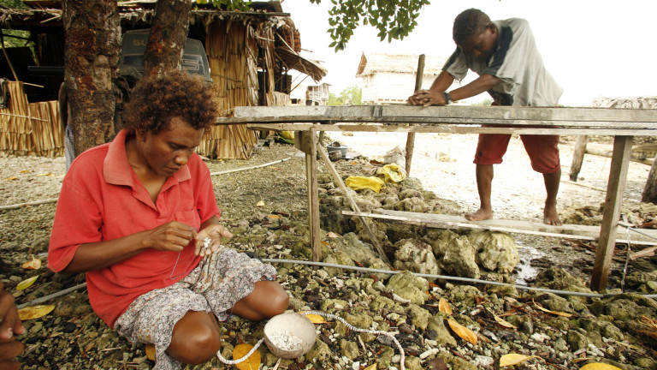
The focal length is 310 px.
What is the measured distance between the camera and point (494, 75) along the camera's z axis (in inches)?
103

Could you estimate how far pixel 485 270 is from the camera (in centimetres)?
294

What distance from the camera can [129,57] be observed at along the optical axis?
17.7 feet

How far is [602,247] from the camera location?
261 centimetres

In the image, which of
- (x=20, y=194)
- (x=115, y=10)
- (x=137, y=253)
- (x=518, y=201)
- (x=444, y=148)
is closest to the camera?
(x=137, y=253)

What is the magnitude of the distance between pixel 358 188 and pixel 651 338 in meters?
3.54

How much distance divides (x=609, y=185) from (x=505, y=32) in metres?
1.57

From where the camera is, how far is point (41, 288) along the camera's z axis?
207 centimetres

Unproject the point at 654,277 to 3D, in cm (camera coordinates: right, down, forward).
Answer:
(289, 83, 273)

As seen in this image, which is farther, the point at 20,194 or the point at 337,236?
the point at 20,194

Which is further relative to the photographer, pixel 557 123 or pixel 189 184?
pixel 557 123

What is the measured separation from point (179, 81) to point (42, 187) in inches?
190

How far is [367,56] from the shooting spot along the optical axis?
23469 mm

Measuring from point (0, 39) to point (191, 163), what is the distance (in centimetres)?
942

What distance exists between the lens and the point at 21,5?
11203 millimetres

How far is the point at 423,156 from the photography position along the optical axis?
9.80 m

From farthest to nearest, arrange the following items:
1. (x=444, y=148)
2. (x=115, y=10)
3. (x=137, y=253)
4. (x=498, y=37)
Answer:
(x=444, y=148)
(x=498, y=37)
(x=115, y=10)
(x=137, y=253)

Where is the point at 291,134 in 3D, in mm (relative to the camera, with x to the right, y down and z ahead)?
(-1243, -1672, 10250)

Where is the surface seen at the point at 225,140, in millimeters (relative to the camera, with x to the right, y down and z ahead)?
(-2424, -1056, 7215)

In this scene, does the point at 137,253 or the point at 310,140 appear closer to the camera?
the point at 137,253

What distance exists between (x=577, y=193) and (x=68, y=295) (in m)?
7.91

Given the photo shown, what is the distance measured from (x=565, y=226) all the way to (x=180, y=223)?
349 cm

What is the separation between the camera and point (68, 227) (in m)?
1.33
